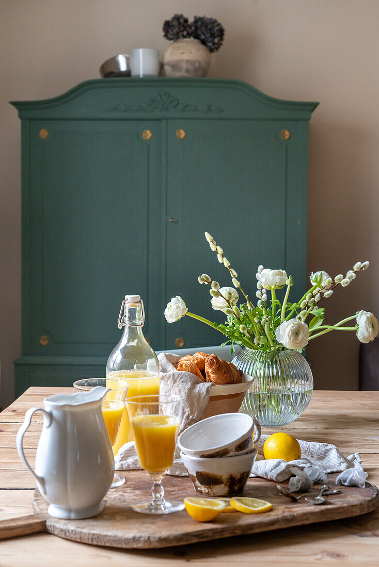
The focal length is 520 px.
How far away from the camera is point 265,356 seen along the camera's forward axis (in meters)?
1.14

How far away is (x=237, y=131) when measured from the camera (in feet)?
8.19

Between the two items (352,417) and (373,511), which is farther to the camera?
(352,417)

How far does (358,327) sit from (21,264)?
188 cm

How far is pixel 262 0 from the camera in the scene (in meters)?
2.95

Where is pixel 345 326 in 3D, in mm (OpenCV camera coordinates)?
(884, 241, 2945)

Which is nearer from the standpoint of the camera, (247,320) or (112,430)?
(112,430)

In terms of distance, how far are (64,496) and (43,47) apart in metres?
2.91

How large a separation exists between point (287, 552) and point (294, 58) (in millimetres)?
2872

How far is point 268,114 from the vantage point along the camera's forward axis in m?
2.47

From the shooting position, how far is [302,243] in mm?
2510

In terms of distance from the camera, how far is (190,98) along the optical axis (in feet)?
8.12

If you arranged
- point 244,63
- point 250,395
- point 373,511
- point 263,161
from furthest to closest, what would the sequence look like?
point 244,63, point 263,161, point 250,395, point 373,511

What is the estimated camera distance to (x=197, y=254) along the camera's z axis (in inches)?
99.7

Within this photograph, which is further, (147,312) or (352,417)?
(147,312)

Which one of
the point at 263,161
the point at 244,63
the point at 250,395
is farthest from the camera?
the point at 244,63

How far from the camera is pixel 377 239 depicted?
298cm

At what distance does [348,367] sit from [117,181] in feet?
5.45

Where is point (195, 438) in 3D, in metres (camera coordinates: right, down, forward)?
(0.01, 0.24, 0.80)

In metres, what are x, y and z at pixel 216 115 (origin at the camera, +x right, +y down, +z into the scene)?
(0.13, -0.80, 2.48)

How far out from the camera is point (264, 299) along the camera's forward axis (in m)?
1.20

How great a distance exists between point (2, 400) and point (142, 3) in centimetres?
238

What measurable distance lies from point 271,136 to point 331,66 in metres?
0.82
